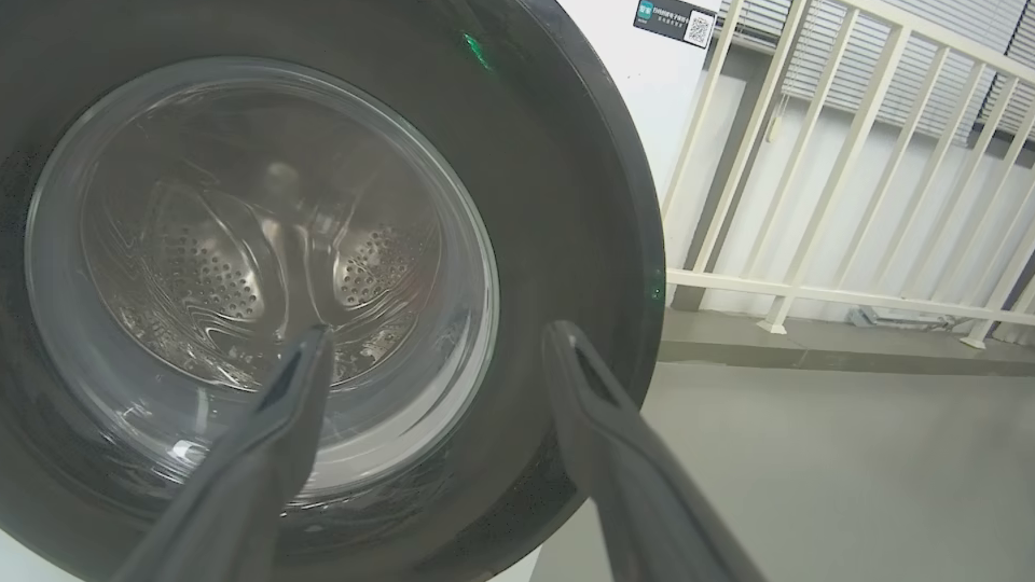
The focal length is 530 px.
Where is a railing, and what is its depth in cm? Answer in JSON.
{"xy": [956, 281], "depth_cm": 197.3}
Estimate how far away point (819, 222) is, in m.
1.631
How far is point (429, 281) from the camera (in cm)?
40.9
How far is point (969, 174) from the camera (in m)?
1.758
